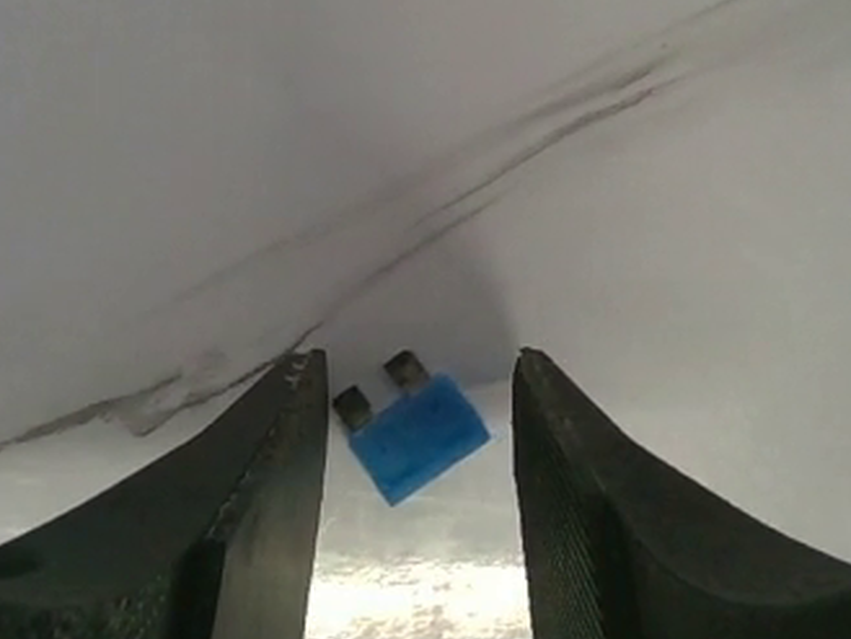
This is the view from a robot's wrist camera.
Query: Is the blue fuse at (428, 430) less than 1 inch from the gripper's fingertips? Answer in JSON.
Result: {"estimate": true}
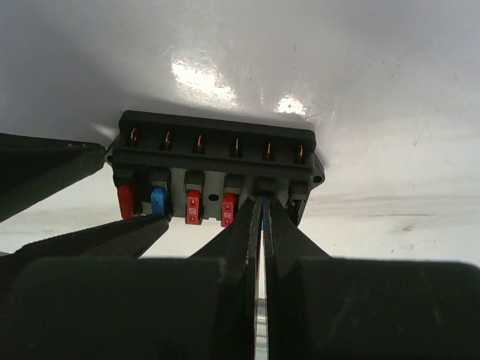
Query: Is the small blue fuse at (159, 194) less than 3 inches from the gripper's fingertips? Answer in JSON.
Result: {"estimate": true}
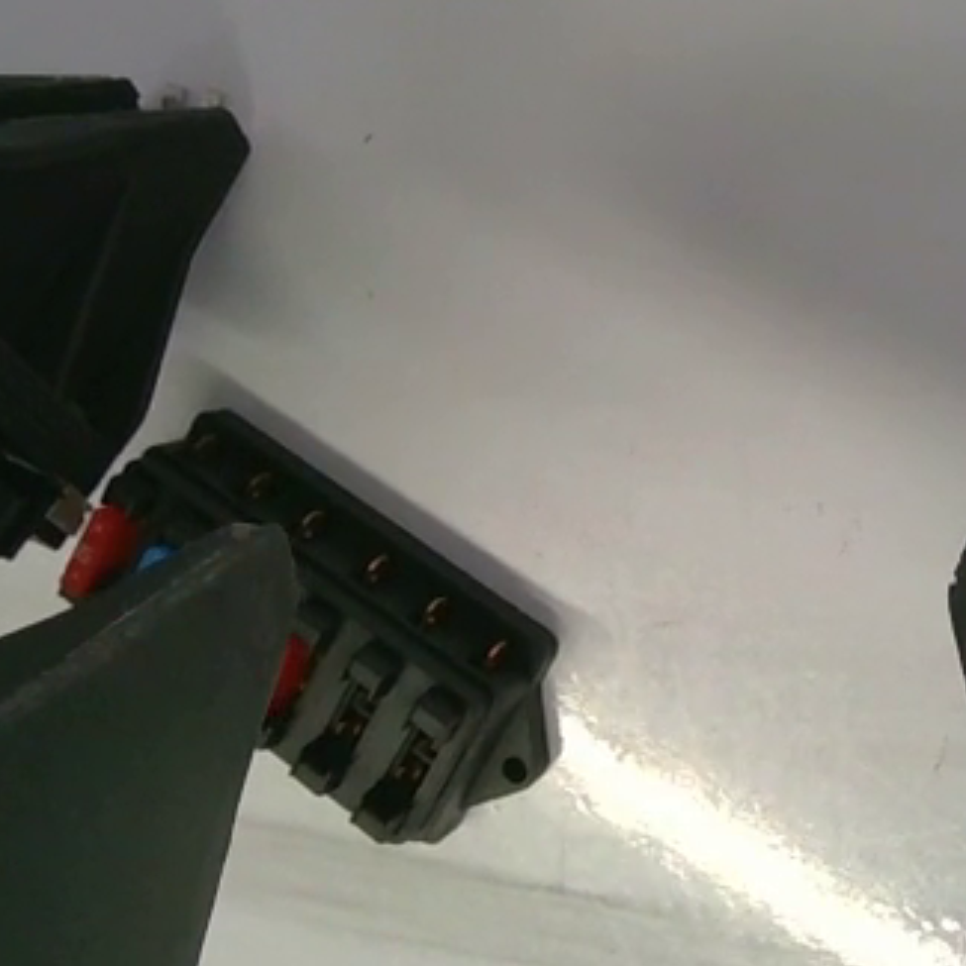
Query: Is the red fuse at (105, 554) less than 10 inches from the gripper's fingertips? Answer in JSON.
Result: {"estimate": true}
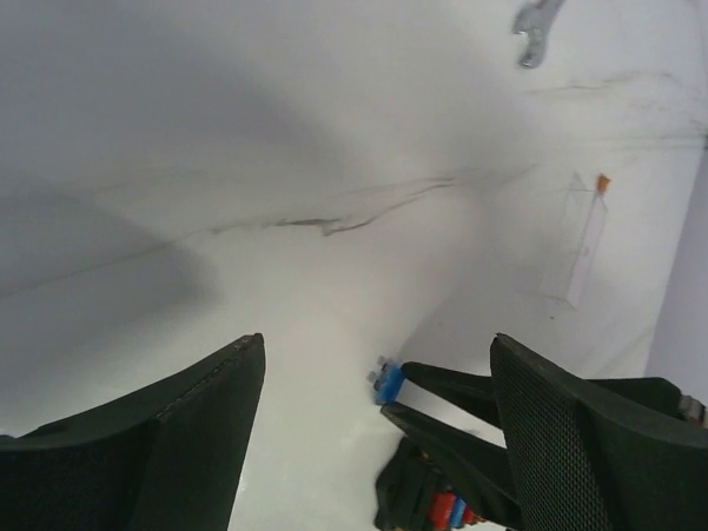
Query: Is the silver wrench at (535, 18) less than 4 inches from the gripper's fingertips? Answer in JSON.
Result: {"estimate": false}
